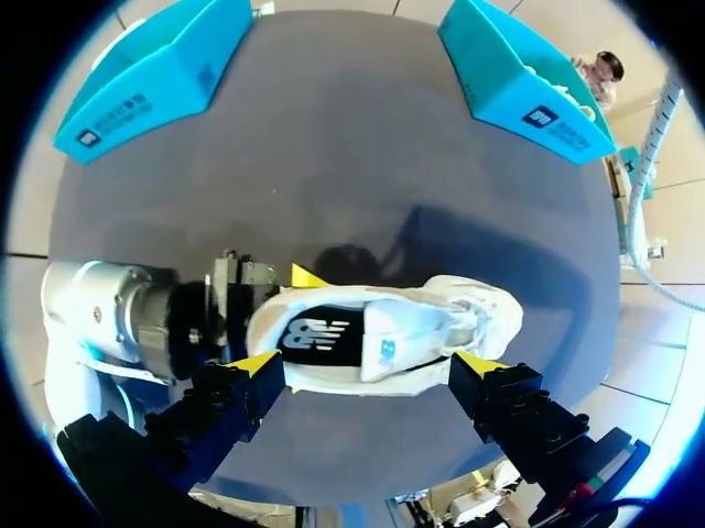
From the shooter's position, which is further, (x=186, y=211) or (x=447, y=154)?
(x=447, y=154)

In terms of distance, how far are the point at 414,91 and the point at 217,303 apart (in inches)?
14.65

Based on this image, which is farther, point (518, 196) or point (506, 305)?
point (518, 196)

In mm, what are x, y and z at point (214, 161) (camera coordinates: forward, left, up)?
(219, 192, 137)

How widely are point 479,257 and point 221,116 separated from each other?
40.5 centimetres

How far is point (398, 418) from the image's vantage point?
0.850 feet

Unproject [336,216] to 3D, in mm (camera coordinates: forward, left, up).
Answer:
(248, 35, 60)

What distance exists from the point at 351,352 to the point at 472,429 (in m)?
0.27

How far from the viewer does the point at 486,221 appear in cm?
28.5

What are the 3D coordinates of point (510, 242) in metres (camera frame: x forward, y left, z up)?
(0.294, -0.209, 0.041)

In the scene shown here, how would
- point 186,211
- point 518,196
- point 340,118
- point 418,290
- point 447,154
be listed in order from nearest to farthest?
point 418,290, point 186,211, point 340,118, point 447,154, point 518,196

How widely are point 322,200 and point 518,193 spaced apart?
30.0 cm

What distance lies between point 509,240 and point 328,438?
0.37 metres

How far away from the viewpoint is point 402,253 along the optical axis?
0.26 m

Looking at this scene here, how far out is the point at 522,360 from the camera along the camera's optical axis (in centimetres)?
30.2

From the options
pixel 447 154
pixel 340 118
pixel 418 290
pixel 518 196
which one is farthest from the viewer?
pixel 518 196

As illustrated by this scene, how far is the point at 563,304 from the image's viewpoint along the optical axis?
0.32 meters

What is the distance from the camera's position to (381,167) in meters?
0.26

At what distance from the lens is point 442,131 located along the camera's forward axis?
0.28 meters

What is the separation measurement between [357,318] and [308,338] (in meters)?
0.05

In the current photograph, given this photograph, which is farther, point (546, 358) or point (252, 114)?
point (546, 358)

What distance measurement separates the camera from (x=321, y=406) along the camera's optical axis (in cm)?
24.1

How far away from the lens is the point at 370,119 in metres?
0.26
